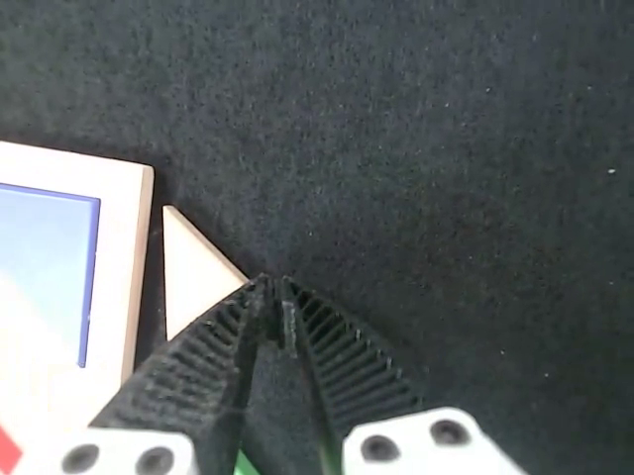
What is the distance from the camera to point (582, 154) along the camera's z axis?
128mm

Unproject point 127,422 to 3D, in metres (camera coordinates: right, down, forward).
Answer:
(-0.033, 0.034, 0.081)

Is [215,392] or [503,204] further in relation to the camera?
[503,204]

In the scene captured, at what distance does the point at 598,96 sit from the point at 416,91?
5.1 cm

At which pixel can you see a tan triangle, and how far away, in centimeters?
(194,267), 12.8 centimeters

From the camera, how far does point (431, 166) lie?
129 mm

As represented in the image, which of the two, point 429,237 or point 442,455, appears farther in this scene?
point 429,237

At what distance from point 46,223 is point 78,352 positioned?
0.038 meters

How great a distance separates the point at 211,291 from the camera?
0.128 meters

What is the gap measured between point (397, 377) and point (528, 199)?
70mm

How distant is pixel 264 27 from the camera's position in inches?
4.91

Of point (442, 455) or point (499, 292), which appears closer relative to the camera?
point (442, 455)

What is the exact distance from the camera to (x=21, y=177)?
12.4cm

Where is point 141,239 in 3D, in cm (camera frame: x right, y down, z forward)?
(-4.9, 0.3, 12.9)

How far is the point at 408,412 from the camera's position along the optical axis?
84mm

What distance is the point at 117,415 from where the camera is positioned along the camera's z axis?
0.270ft

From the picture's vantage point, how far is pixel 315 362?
0.322ft

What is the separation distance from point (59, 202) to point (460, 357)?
0.403 feet
